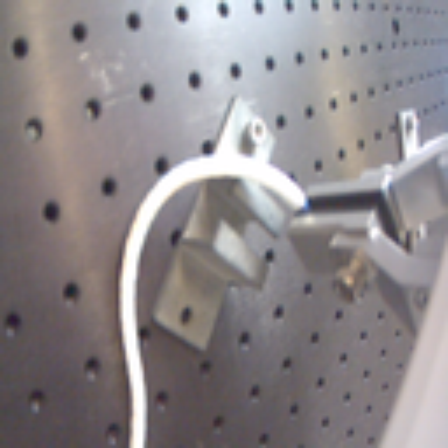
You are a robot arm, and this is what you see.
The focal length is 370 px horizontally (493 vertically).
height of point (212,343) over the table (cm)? 0.0
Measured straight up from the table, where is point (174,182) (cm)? 1.9
